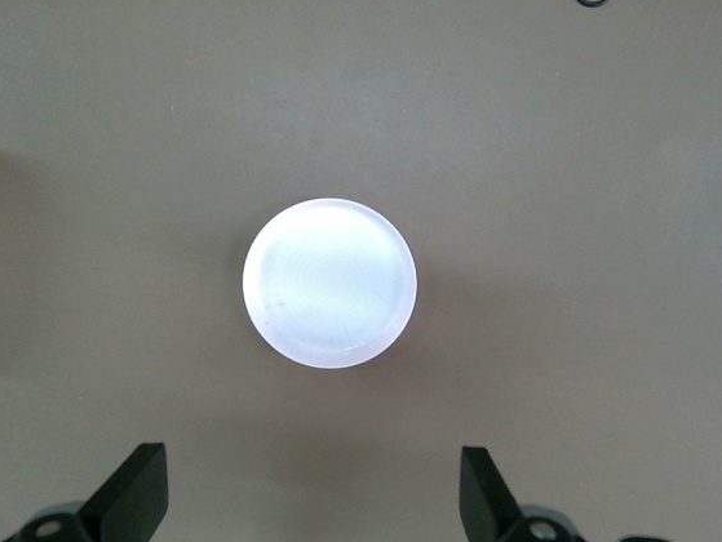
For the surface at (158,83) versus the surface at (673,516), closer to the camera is the surface at (158,83).
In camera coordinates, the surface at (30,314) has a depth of 0.556 metres.
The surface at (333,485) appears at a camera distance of 0.589 metres.
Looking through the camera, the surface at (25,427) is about 0.578 metres away.
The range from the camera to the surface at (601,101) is 0.516 metres.
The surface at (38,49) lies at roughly 0.508 metres from the camera.
